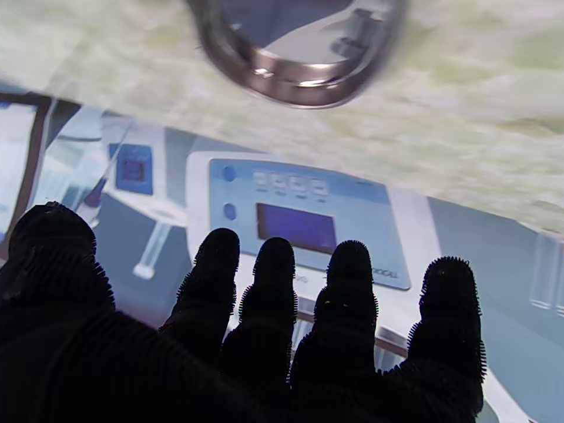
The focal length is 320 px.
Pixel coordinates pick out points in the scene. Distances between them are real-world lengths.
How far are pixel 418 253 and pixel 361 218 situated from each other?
0.102m

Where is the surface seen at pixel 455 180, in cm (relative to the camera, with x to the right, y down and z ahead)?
(20.9, -3.8, 41.4)

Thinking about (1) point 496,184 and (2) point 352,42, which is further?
(1) point 496,184

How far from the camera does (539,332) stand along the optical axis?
506mm

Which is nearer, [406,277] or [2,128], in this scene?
[406,277]

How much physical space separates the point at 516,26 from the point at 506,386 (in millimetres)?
509

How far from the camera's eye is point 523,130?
0.260 meters

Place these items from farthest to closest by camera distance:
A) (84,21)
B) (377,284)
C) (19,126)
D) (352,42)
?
(19,126) → (377,284) → (84,21) → (352,42)

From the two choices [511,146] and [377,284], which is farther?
[377,284]

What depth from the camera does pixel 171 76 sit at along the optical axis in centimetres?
35.3

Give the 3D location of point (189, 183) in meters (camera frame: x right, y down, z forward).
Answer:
(-0.177, -0.055, 0.597)

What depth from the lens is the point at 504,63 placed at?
196 millimetres

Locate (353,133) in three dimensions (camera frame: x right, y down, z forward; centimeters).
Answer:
(7.8, -8.7, 36.8)

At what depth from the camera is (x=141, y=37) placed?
284 mm

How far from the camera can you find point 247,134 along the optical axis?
482 millimetres

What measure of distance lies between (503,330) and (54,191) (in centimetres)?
84.2

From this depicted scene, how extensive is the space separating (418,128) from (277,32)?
16.2 centimetres

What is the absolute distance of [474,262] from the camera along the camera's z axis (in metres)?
0.531

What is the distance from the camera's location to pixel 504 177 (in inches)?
14.16

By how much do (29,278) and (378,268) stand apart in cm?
52.0

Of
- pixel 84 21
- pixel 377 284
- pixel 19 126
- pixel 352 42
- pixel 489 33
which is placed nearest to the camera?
pixel 489 33

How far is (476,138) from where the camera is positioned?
0.965 feet

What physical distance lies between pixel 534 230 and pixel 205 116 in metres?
0.527
